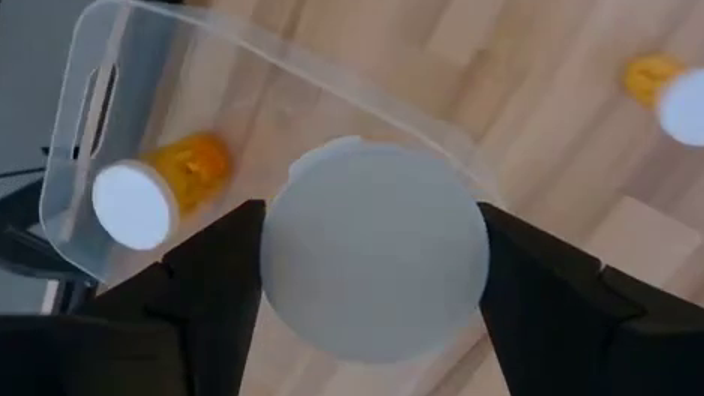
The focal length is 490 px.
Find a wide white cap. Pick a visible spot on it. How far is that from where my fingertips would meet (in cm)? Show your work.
Where the fingertips would meet: at (372, 230), depth ≈ 11.0 cm
Wide white cap: at (376, 254), depth ≈ 9.4 cm
Forward = object depth - fingertip depth = 9.4 - 11.0 = -1.6 cm
Right of the fingertips ≈ -0.1 cm
Down from the fingertips ≈ 0.2 cm
Straight-line distance = sqrt(forward^2 + right^2 + down^2) = sqrt((-1.6)^2 + (-0.1)^2 + 0.2^2) = 1.6 cm
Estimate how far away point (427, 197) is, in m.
0.091
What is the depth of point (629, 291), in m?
0.066
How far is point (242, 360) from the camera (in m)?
0.089
